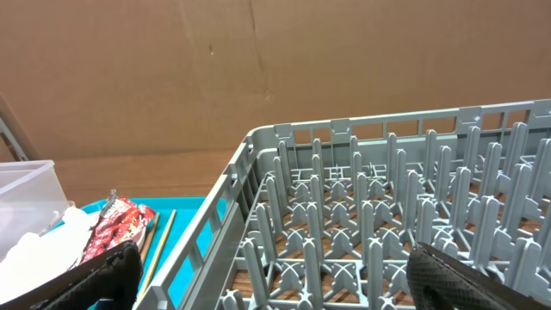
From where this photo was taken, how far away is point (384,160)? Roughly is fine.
45 centimetres
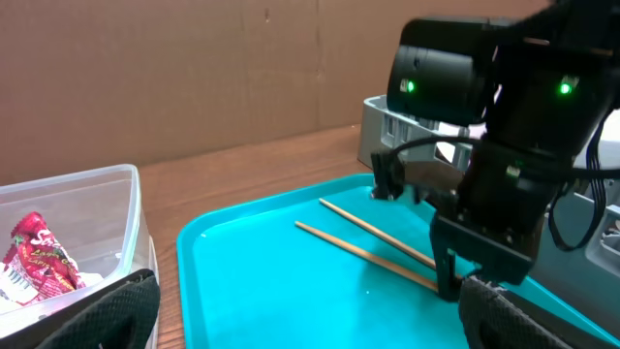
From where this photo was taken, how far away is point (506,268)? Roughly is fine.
20 centimetres
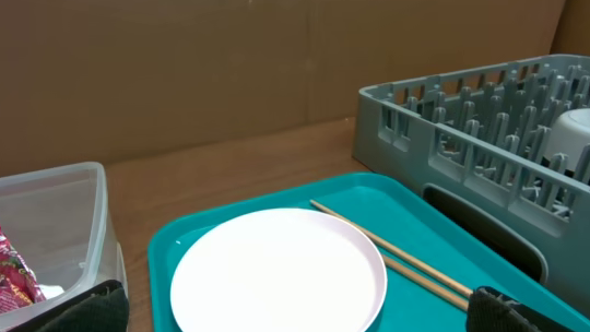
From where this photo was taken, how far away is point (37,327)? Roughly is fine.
7 centimetres
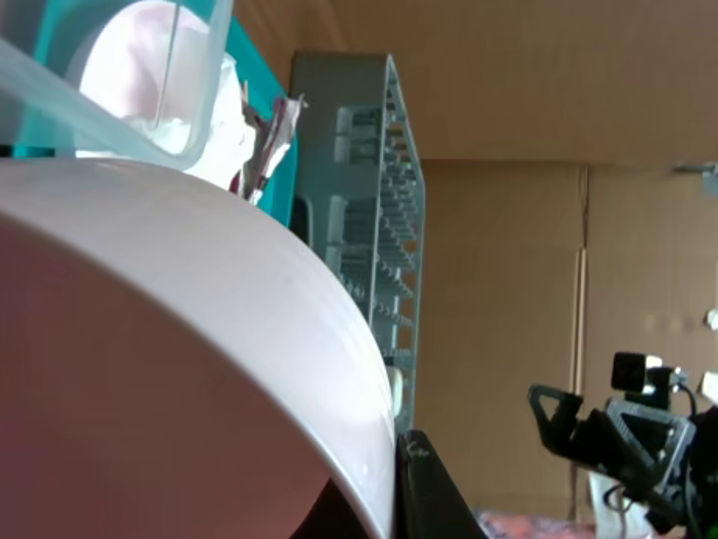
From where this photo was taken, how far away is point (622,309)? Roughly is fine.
109 centimetres
